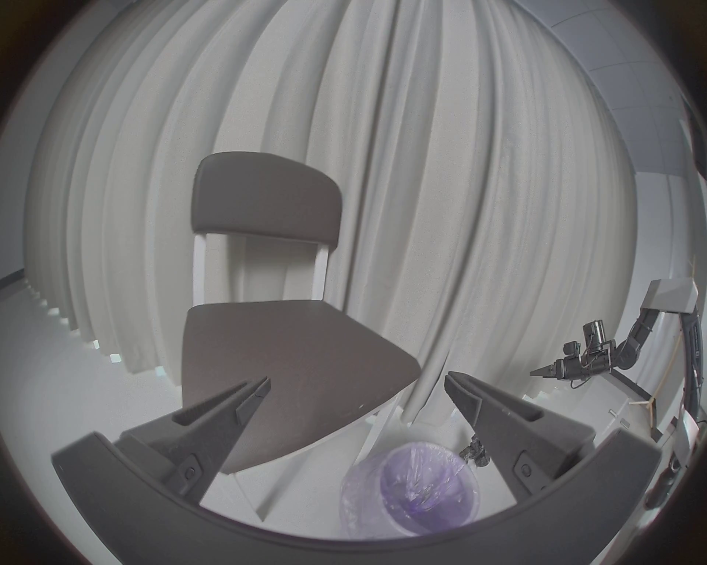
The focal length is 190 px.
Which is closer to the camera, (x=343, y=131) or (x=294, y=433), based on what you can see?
(x=294, y=433)

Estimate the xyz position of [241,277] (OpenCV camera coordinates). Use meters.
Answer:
(-0.322, -0.014, 0.508)

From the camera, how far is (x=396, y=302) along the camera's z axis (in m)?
0.58

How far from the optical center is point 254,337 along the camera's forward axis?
30.1cm

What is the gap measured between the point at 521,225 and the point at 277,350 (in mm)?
689

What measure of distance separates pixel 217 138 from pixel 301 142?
0.811 ft

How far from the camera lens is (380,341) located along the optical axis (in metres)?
0.39

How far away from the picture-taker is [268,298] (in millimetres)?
587

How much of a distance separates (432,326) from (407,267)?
7.64 inches

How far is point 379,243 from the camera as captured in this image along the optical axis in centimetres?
45.3

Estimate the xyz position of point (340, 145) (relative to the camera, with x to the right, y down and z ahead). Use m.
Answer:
(-0.037, -0.412, 0.497)

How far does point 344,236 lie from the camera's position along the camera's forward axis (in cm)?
51.1

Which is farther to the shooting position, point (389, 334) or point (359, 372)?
point (389, 334)

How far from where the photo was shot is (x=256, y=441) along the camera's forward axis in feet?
0.45

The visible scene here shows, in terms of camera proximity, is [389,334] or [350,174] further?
[389,334]

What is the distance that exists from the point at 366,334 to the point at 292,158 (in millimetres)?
515

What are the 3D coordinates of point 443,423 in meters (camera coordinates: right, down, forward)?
(0.361, 0.559, 0.602)

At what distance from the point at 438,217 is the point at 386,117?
313 millimetres

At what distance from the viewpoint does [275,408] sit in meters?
0.18

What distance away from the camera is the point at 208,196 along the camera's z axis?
315 mm

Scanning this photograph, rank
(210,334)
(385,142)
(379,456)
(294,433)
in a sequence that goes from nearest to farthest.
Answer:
(294,433) → (210,334) → (379,456) → (385,142)

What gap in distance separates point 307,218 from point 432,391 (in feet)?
2.26

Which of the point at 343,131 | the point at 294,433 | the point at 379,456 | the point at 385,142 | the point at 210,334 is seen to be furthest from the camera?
the point at 343,131
